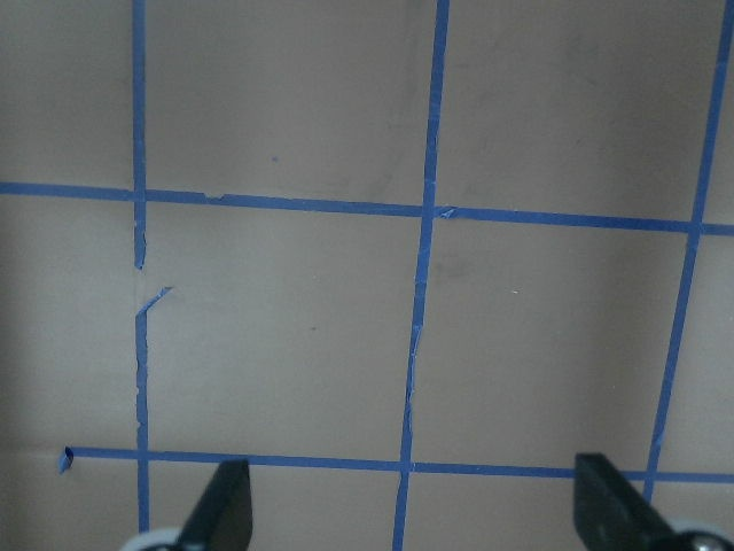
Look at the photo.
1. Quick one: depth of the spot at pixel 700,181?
45.4 centimeters.
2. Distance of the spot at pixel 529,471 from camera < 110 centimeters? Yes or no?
Yes.
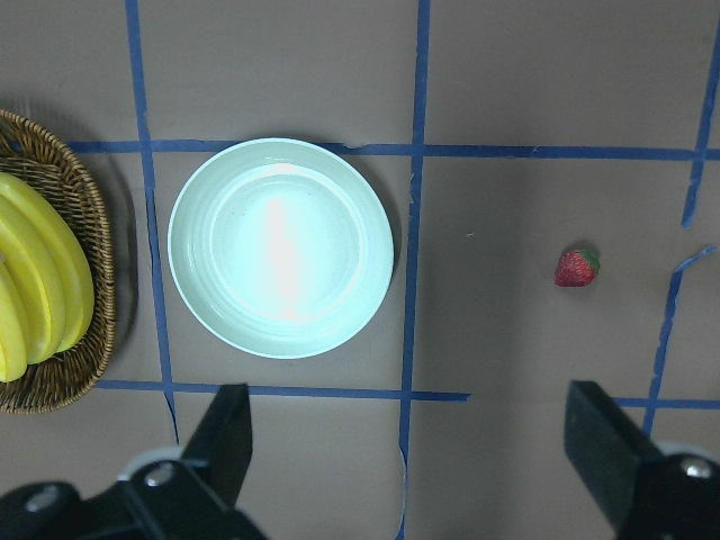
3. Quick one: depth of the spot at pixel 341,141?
45.2 centimeters.
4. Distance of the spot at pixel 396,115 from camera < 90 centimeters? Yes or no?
Yes.
